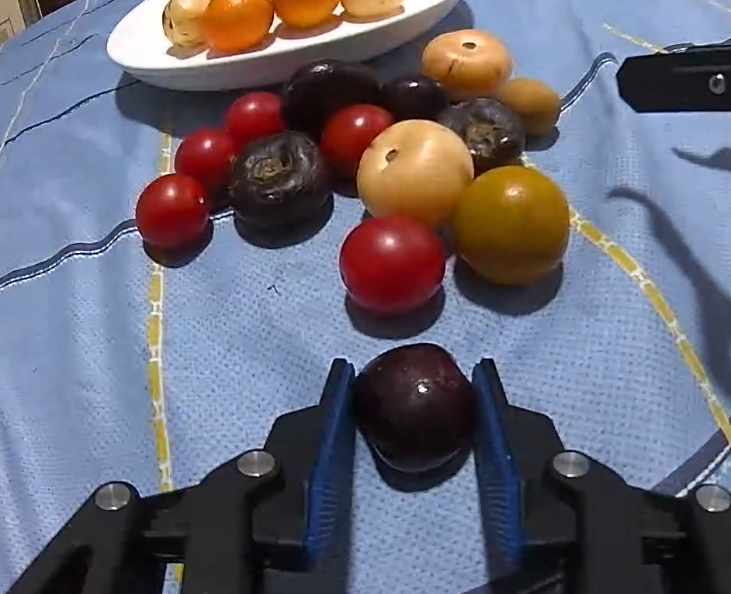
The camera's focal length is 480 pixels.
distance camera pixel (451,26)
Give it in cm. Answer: 27.3 cm.
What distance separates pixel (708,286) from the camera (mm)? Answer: 134 mm.
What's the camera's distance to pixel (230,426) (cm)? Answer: 13.6 cm.
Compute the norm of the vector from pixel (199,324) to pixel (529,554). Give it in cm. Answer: 13.0 cm.
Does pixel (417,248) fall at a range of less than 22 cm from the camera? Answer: Yes.
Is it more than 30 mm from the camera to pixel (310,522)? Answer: Yes.
